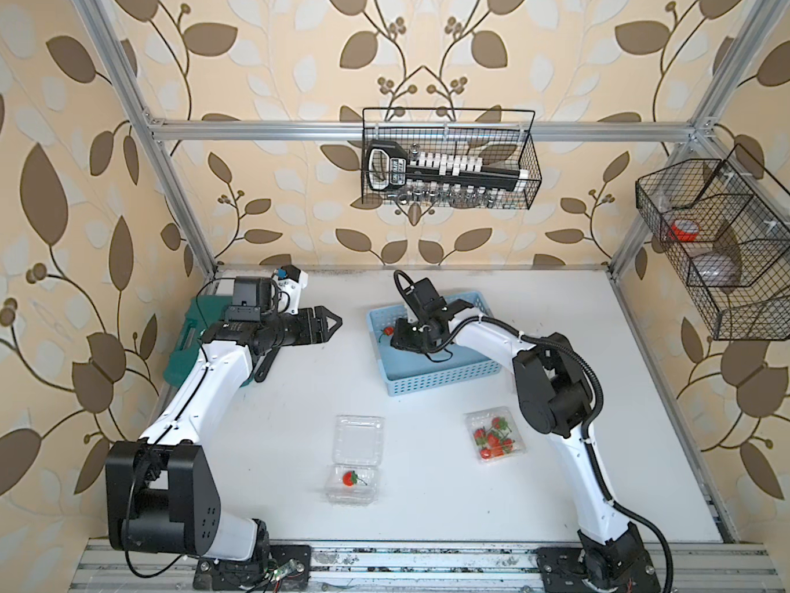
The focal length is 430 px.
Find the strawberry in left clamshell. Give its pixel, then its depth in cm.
(350, 478), 84.1 cm
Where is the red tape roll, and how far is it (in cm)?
(674, 234), 83.7 cm
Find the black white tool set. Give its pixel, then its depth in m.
(390, 167), 0.860 m
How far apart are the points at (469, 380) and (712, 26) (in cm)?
83.1
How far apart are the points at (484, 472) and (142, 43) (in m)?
1.08
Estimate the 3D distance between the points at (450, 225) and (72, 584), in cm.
109.4
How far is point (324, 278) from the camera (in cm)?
122.5
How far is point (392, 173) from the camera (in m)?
0.88
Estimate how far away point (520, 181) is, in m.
0.85
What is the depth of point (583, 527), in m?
0.67
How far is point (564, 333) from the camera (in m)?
1.09
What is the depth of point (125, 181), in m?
0.92
